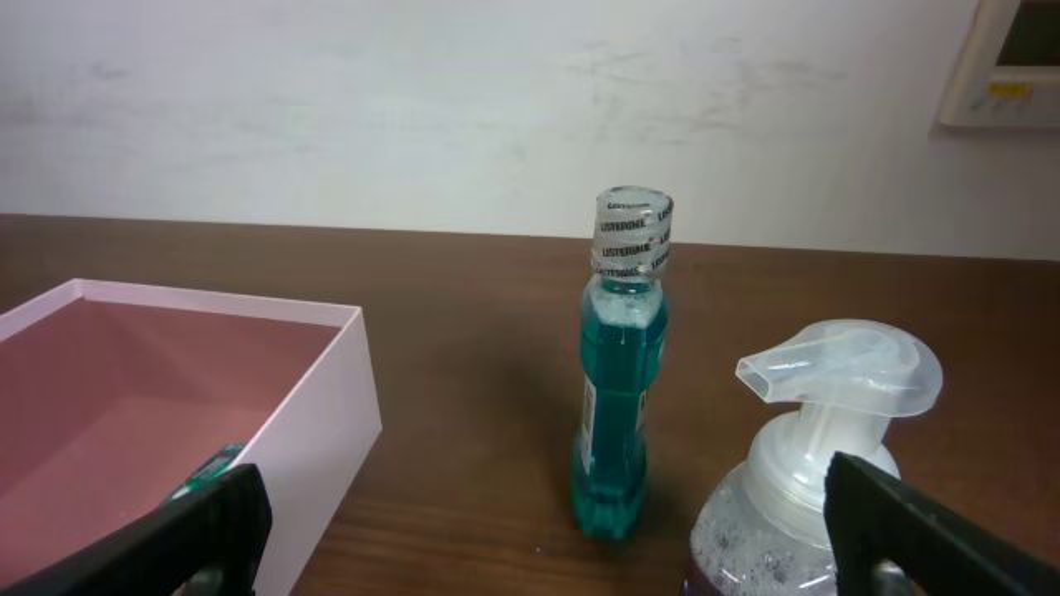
Q: Which edge should a side-to-side scan start from, right or left, if the small bottle near (x=852, y=366) is meant to come ahead of the blue mouthwash bottle near (x=623, y=298)?
A: right
Q: After swapping the blue mouthwash bottle near (x=623, y=298) with the small bottle near (x=852, y=366), is the small bottle near (x=852, y=366) on the right or left side of the blue mouthwash bottle near (x=623, y=298), as seen by the camera?
A: left
